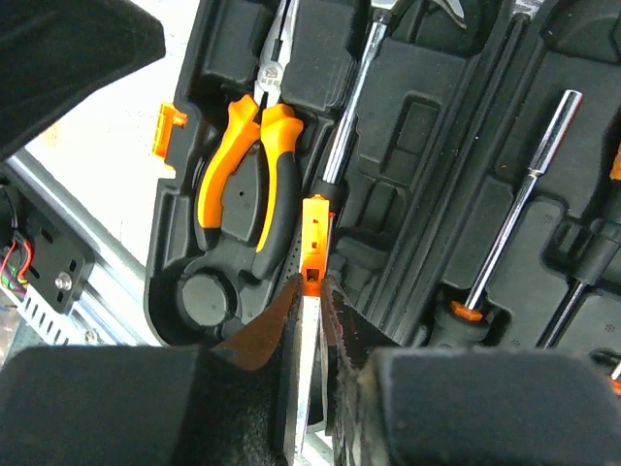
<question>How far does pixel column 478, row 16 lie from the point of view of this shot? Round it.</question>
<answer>15 cm</answer>
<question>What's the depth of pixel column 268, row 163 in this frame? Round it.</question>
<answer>21 cm</answer>
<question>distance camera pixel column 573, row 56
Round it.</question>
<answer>15 cm</answer>
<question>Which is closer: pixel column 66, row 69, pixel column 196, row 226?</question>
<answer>Pixel column 66, row 69</answer>
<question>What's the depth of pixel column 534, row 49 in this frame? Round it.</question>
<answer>14 cm</answer>
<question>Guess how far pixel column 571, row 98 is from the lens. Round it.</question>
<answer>15 cm</answer>
